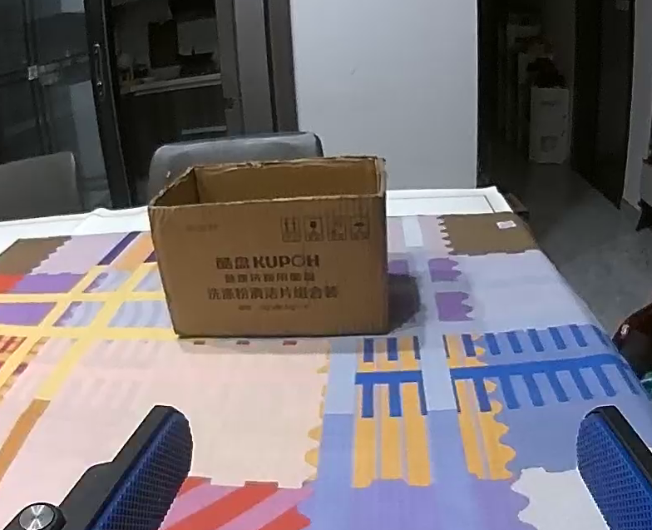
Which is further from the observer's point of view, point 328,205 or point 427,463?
point 328,205

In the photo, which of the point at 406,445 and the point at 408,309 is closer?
the point at 406,445

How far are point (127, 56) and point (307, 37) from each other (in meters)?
2.90

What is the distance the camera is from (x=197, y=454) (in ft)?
1.27

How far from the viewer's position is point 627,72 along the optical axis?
95.16 inches

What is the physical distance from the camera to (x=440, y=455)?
0.36 meters

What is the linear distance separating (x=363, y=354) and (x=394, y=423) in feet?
0.34

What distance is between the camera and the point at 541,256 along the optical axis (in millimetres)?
642

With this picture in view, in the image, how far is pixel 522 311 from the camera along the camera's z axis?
529mm

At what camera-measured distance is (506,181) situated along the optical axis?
3.17m

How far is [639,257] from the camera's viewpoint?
2110mm

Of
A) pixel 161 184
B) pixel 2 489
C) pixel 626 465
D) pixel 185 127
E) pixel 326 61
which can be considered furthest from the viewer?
pixel 185 127

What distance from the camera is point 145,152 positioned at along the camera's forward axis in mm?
3718

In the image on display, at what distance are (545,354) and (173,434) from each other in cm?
43.4

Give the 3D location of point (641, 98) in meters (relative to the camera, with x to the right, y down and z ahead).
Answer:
(1.664, -0.901, 2.264)

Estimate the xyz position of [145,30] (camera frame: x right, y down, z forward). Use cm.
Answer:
(-149.4, -186.5, 365.8)

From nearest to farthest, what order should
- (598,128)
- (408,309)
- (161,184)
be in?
(408,309) → (161,184) → (598,128)

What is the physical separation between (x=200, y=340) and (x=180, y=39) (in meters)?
3.81

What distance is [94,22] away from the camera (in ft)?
5.30

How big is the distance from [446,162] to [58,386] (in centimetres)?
144.1

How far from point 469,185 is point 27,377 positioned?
1500mm

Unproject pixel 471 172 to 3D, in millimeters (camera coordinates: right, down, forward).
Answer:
(486, -313, 1666)

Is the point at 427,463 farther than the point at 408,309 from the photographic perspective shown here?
No
